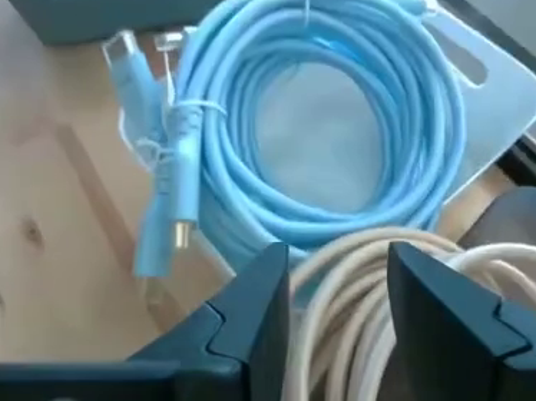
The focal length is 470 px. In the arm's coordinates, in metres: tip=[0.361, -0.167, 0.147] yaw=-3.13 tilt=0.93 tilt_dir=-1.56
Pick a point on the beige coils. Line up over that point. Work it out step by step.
Beige coils: pixel (374, 344)
Spot straight below the gripper: (330, 348)
Gap right in the picture ≈ 0.015 m
Gap up in the picture ≈ 0.000 m
Picture right, in the arm's axes = (cos(yaw), sin(yaw)) = (cos(-3.13), sin(-3.13)) = (-1.000, -0.012)
Picture up, in the arm's axes = (-sin(yaw), cos(yaw)) = (0.012, -1.000)
Move = gap right * picture right + gap up * picture up = 0.015 * (-1.000, -0.012) + 0.000 * (0.012, -1.000) = (-0.015, 0.000) m
New position = tip + move = (0.361, -0.167) + (-0.015, 0.000) = (0.346, -0.167) m
Length of the move = sqrt((-0.015)^2 + 0.000^2) = 0.015 m
Lined up already (within 0.02 m)? 0.015 < 0.02, so yes
